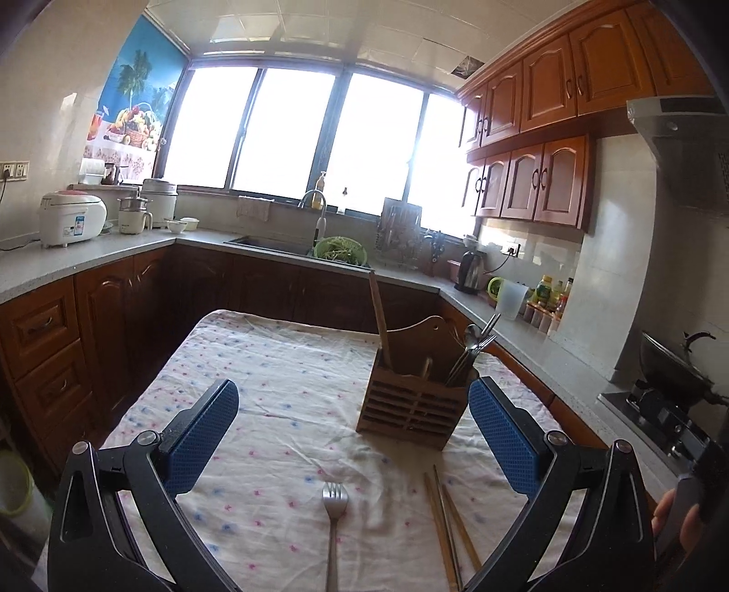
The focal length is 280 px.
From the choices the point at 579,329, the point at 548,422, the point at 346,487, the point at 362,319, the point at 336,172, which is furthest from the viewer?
the point at 336,172

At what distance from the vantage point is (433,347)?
0.401 meters

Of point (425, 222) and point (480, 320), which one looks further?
point (425, 222)

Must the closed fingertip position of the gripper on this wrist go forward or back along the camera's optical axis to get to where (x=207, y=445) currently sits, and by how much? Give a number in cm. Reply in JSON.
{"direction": "back", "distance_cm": 5.4}

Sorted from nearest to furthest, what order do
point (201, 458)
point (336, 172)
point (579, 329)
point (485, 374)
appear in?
point (201, 458) < point (485, 374) < point (579, 329) < point (336, 172)

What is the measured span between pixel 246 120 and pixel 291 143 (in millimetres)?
426

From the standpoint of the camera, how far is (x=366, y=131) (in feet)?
6.083

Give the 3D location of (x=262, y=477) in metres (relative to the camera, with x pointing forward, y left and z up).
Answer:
(0.266, 0.102, -0.207)

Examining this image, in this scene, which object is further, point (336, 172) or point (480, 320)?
point (336, 172)

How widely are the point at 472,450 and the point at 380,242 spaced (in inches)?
57.79

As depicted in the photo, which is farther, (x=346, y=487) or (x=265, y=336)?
(x=265, y=336)

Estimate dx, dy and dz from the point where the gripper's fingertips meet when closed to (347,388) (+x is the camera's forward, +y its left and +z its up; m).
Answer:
(0.363, 0.005, -0.127)

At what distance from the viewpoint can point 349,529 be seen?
22.2cm

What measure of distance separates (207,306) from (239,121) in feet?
4.811

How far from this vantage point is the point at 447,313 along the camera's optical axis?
1283mm

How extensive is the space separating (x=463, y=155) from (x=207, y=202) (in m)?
1.849

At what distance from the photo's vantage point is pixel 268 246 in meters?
1.653

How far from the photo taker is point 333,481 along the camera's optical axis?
28.9 centimetres

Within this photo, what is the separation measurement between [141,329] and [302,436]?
3.837 ft

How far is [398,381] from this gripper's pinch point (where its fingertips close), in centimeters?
24.9

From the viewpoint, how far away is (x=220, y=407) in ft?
0.293

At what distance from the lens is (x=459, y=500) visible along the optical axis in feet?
0.902

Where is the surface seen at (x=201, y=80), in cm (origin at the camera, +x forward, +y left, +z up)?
(157.0, 125.2, 183.7)

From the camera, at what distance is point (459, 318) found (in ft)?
3.803

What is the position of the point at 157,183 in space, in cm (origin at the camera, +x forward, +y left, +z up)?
(132.5, 118.9, 71.2)

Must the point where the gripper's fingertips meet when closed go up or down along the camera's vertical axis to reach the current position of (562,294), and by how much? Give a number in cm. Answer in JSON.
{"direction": "up", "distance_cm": 5.4}

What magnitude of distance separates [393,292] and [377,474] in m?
1.146
